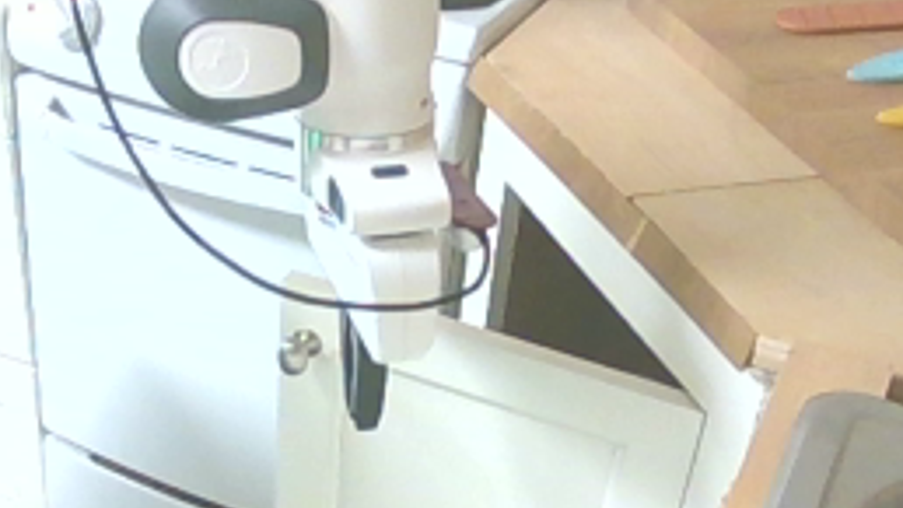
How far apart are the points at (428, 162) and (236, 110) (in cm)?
12.1
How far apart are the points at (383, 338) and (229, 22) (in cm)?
20.2
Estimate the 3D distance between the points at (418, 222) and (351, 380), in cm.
16.6
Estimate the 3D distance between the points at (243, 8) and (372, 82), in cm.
9.0
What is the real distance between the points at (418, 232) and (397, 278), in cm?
3.1
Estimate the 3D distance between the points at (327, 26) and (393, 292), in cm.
15.6
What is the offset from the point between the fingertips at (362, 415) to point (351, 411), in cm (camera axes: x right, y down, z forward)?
-0.8, -0.2, -1.4
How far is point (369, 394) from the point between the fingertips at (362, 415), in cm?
2.6
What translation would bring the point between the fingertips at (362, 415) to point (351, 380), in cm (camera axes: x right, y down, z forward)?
-0.8, -2.4, -2.8
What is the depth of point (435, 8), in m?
0.80
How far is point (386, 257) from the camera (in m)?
0.81
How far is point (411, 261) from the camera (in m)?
0.81
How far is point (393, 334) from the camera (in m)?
0.82
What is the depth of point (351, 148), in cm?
82.3
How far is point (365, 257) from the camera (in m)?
0.81
